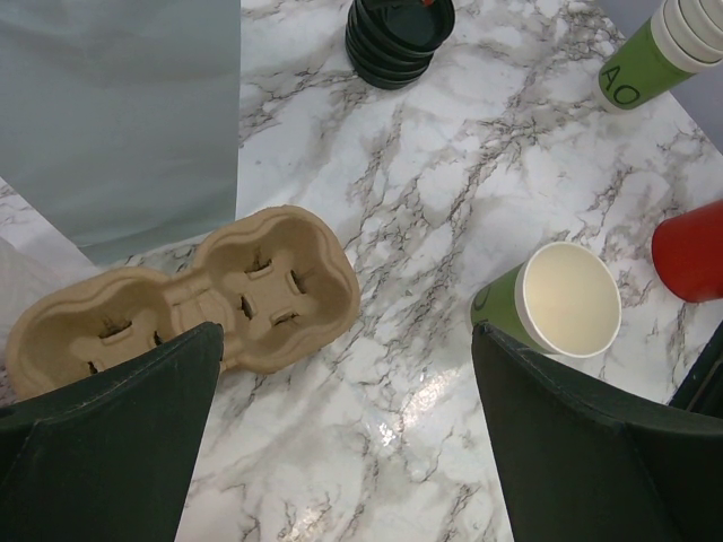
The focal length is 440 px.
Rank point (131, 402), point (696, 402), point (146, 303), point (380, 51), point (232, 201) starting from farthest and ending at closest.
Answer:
point (696, 402) → point (380, 51) → point (232, 201) → point (146, 303) → point (131, 402)

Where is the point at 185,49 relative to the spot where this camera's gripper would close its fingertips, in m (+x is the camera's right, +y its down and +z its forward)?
(-0.062, -0.106, 0.019)

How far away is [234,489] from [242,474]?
0.037 feet

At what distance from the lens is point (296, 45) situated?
439mm

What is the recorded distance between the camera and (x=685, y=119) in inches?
23.24

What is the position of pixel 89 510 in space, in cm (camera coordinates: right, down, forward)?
(-4.9, 4.2, 7.8)

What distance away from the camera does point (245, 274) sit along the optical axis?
33.9 cm

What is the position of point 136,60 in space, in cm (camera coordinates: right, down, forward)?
(-8.6, -8.1, 16.5)

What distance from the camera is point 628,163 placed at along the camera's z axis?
537 mm

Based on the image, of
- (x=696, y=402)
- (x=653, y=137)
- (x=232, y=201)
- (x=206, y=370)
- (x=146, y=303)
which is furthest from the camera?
(x=653, y=137)

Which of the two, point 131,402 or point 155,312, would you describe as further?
point 155,312

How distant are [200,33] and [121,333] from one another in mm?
219

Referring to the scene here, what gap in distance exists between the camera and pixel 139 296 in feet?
0.953

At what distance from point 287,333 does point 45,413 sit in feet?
0.807

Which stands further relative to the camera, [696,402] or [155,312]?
[696,402]

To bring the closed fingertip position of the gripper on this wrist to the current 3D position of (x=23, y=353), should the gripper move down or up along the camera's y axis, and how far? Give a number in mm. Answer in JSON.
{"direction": "down", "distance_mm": 26}

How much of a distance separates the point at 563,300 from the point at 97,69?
31.9cm

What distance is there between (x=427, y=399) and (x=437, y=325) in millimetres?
67

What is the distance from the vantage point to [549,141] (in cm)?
50.8

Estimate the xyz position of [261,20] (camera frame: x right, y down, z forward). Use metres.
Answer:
(-0.102, -0.253, 0.435)

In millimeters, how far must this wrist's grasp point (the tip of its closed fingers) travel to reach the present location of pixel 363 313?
245

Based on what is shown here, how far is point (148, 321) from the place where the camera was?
310 millimetres

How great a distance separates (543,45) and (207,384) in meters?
0.584

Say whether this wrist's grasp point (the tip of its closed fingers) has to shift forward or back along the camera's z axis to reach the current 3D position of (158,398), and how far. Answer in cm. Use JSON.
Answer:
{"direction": "back", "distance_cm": 4.6}

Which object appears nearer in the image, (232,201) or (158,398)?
(158,398)

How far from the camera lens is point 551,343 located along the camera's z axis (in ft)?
1.028

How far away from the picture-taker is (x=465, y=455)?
1.280ft
